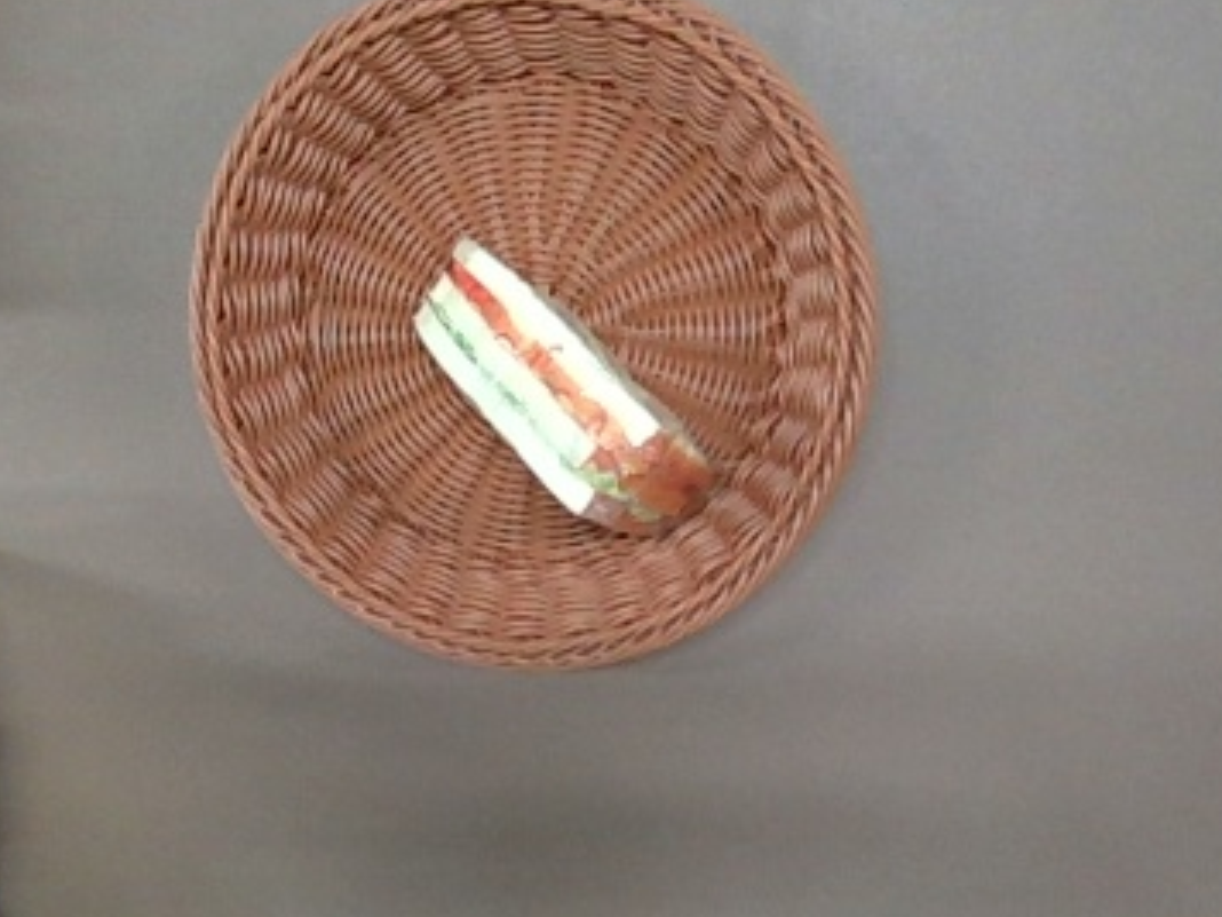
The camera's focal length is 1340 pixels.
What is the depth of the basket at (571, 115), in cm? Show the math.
Physical size ~ 28.8 cm
Edges: (193, 315), (873, 315)
Size in the image = 873 - 193 = 680 px
Distance = focal length * physical size / size in the image = 1340 * 28.8 / 680 = 56.8 cm
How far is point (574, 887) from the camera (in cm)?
68.1
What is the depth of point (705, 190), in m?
0.584
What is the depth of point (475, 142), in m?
0.587
